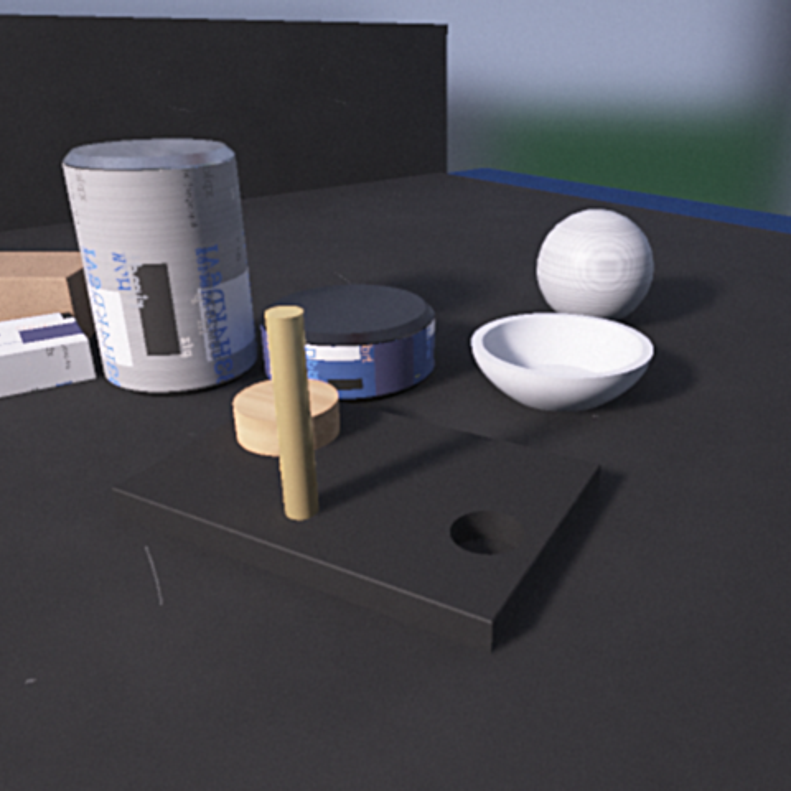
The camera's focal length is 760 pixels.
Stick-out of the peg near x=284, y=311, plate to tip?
About 2.7 inches
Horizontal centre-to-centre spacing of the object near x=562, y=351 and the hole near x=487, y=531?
About 5.6 inches
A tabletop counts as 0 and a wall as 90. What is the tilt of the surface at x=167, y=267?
About 90 degrees
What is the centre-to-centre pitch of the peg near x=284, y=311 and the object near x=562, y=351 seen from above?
About 6.3 inches
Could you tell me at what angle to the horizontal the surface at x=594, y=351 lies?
About 50 degrees
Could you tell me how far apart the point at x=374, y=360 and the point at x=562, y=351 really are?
About 4.1 inches
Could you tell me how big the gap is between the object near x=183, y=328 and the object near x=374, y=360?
About 0.3 inches
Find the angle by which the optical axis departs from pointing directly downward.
About 65 degrees
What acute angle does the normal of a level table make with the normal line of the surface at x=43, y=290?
About 90 degrees
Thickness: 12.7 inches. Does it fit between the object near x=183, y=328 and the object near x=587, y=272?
No
